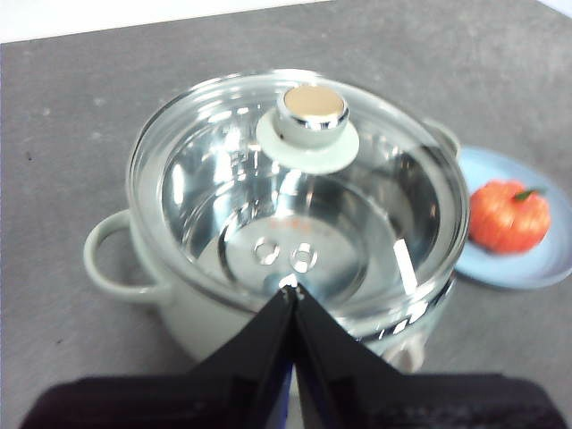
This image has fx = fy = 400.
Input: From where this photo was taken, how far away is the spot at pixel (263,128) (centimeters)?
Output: 27.3 centimeters
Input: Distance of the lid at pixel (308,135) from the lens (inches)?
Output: 9.7 inches
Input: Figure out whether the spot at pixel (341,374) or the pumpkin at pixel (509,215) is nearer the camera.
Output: the spot at pixel (341,374)
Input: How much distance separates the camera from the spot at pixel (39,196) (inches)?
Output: 17.5 inches
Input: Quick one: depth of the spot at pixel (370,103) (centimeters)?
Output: 34.2 centimeters
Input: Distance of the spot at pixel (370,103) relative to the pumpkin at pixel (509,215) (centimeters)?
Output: 17.9 centimeters
